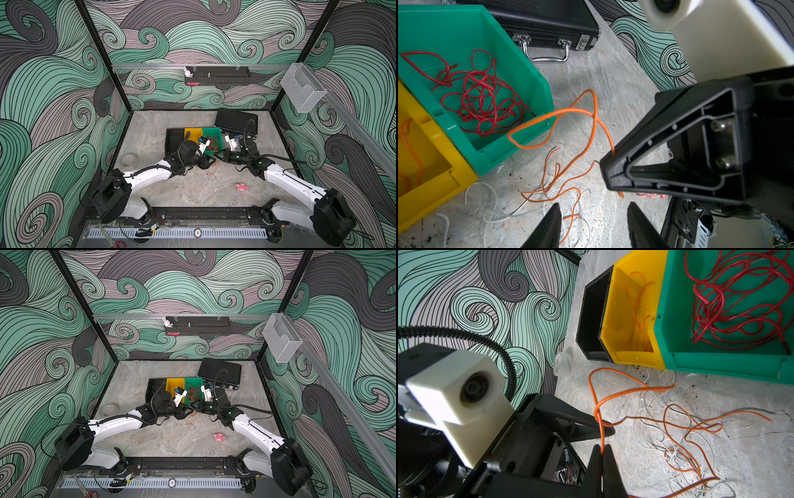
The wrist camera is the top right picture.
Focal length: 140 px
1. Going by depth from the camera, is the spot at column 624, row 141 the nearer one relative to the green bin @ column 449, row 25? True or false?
true
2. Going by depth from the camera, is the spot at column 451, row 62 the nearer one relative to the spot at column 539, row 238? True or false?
false
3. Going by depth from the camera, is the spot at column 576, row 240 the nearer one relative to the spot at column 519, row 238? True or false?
false
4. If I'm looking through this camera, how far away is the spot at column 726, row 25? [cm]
Approximately 7.9 cm.
